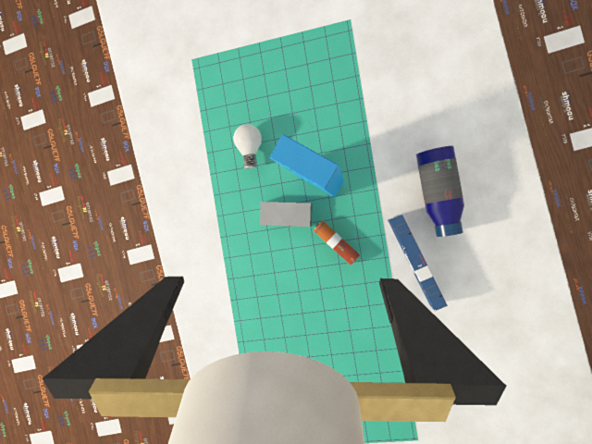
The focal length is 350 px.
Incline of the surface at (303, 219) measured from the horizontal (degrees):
0 degrees
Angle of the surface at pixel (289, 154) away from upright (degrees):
90 degrees
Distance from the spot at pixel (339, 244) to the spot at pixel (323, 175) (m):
0.161 m
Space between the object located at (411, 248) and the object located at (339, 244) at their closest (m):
0.050 m
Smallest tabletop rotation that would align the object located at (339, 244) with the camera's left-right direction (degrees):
43 degrees
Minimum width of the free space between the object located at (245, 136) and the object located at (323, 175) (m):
0.053 m
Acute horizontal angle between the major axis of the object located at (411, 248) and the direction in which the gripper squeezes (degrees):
64 degrees
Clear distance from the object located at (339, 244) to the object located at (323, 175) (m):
0.034 m
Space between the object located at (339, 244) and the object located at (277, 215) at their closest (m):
0.006 m
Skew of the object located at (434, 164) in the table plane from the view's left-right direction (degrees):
80 degrees
